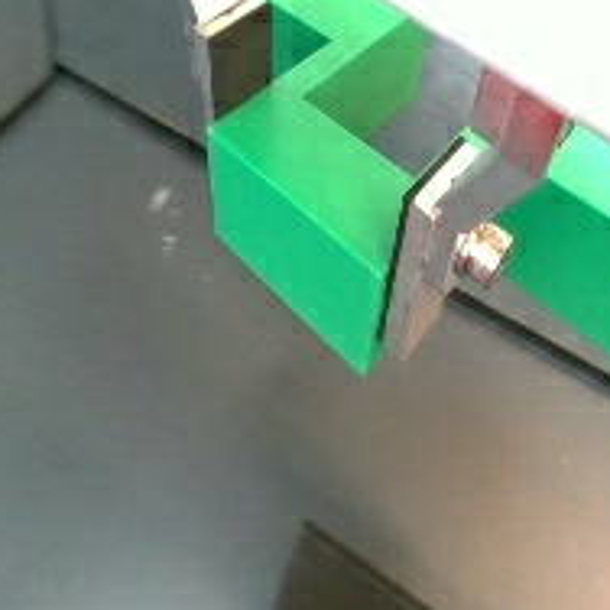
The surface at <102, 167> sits 33 cm from the camera.
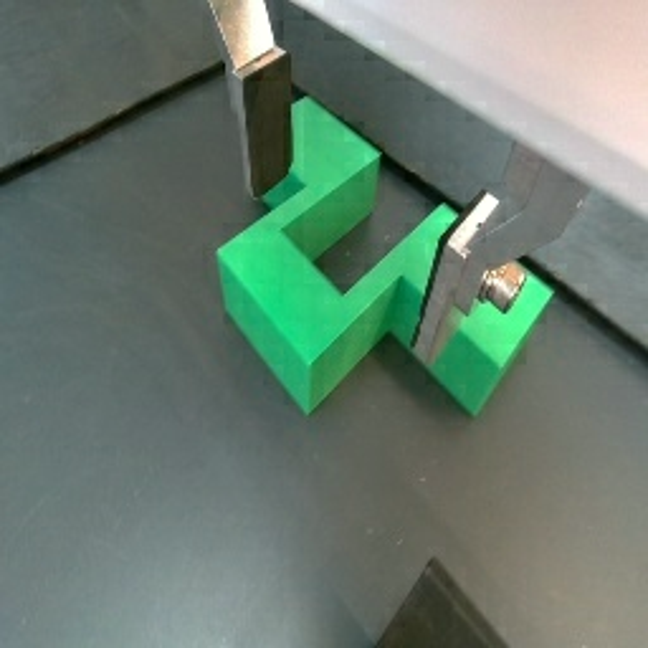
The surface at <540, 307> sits 17 cm from the camera.
